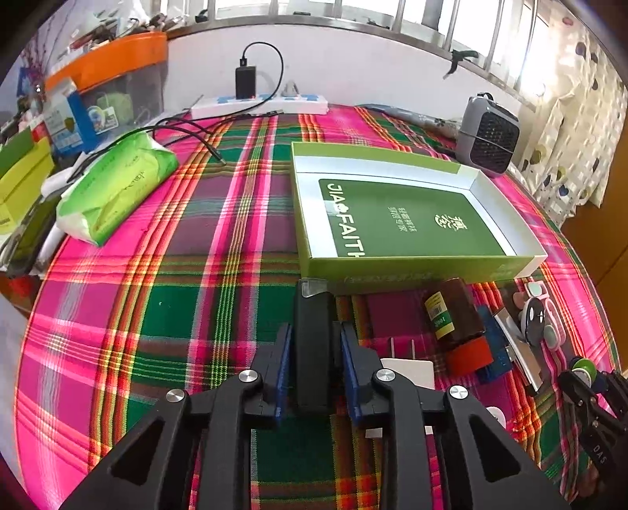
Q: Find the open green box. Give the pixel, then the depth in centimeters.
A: x=412, y=270, 13.5 centimetres
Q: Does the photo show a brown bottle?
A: yes
